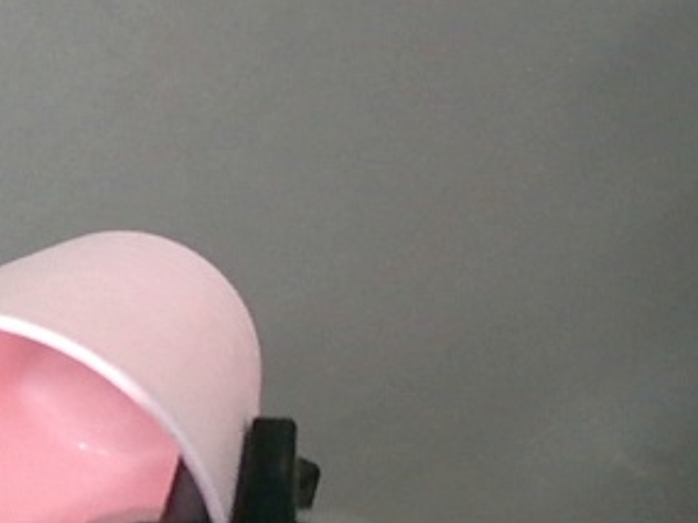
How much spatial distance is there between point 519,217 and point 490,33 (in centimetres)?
12.8

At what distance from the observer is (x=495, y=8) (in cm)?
59.5

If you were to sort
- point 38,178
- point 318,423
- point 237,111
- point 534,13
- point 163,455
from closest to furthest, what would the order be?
point 163,455
point 534,13
point 237,111
point 38,178
point 318,423

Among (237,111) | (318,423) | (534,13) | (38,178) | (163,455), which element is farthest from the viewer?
(318,423)

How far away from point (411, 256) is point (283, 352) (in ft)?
0.411

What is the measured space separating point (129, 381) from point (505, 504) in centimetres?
65.0

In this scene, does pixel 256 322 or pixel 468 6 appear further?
pixel 256 322

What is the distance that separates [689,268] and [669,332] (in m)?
0.049

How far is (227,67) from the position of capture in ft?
2.077

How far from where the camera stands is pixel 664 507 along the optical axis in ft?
2.391

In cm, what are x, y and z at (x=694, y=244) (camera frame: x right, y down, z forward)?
(22.6, -1.3, 64.3)

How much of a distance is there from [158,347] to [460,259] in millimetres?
529

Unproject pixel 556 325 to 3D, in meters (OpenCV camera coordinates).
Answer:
(0.143, 0.043, 0.681)

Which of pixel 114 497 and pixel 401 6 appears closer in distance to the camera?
pixel 114 497

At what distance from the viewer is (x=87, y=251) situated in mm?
181

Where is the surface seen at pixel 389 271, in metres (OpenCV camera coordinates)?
(0.028, 0.006, 0.681)

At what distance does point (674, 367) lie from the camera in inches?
26.85

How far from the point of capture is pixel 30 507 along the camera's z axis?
20.1cm

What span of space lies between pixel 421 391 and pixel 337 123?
21.1cm

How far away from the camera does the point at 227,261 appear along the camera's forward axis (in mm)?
694

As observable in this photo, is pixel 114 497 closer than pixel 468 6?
Yes

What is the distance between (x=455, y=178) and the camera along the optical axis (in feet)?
2.117

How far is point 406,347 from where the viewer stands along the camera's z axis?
70.4cm
